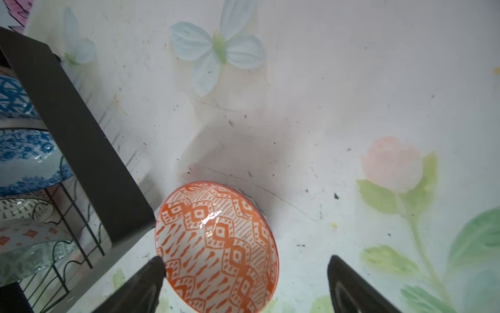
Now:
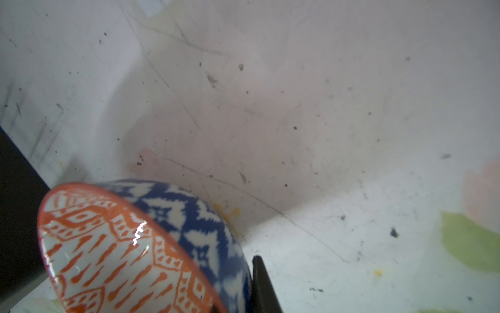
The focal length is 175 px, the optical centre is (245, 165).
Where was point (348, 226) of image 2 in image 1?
[311, 196]
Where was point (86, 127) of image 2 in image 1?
[159, 154]
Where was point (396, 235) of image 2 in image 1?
[337, 198]
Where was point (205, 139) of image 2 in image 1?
[227, 154]
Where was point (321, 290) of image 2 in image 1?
[304, 245]
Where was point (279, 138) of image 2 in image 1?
[267, 149]
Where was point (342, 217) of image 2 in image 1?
[306, 191]
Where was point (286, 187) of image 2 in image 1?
[274, 176]
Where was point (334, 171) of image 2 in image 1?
[298, 164]
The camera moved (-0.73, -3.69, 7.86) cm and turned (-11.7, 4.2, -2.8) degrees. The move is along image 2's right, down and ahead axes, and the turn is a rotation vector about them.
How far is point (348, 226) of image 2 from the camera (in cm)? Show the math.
In image 1: (311, 196)
Lens distortion: small
With the camera's turn undone = (311, 196) rotated by (11.7, -4.2, 2.8) degrees = (295, 162)
Parallax in y = 162 - 226 = -64 px
Pixels from centre = 162 - 165 = -3 px
Depth = (focal length * move down - pixels from centre * move ahead) / parallax = (175 * (-3.69) - (-3) * 7.86) / (-64) = (-645.75 - (-23.58)) / (-64) = -622.17 / (-64) = 9.7 cm
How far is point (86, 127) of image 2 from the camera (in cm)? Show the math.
In image 1: (159, 154)
Lens distortion: small
With the camera's turn undone = (159, 154) rotated by (11.7, -4.2, 2.8) degrees = (140, 111)
Parallax in x = 140 - 86 = 54 px
Pixels from centre = 140 - 245 = -105 px
Depth = (focal length * move right - pixels from centre * move ahead) / parallax = (175 * (-0.73) - (-105) * 7.86) / 54 = (-127.75 - (-825.3)) / 54 = 697.55 / 54 = 12.9 cm
